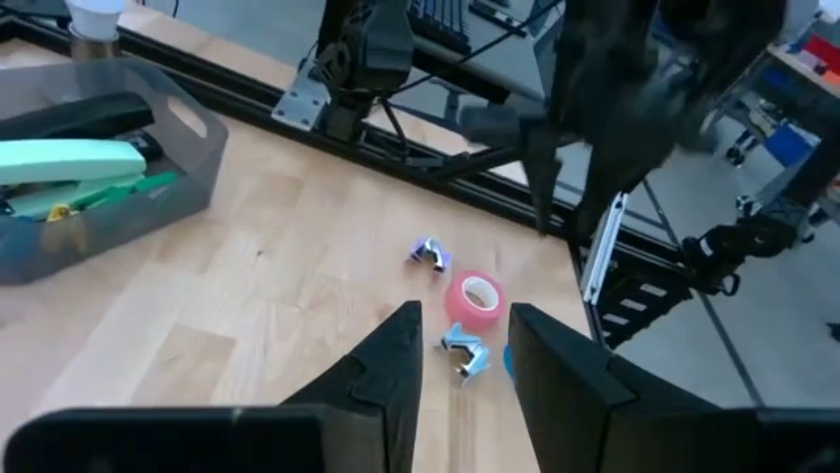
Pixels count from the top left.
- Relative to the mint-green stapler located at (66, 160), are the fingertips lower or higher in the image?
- Lower.
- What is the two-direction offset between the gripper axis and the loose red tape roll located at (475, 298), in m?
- Right: 0.044 m, down: 0.156 m.
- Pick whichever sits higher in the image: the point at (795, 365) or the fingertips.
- The fingertips.
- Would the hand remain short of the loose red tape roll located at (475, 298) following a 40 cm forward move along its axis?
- No.
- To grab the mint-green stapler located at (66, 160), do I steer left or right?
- Left.
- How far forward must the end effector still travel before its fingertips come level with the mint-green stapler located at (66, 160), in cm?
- 22.9 cm.
